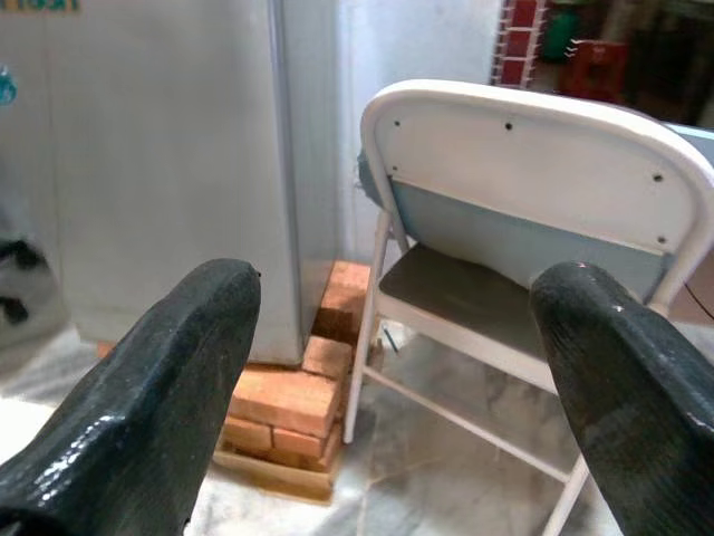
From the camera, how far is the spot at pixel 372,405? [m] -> Approximately 1.004 metres
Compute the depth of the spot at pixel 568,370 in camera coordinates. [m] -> Approximately 0.086 metres
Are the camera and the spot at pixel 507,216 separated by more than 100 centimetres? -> No
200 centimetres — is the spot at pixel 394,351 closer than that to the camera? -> Yes
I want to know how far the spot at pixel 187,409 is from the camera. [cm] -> Approximately 6.8 centimetres
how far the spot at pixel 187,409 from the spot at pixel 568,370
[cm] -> Approximately 6.9 centimetres
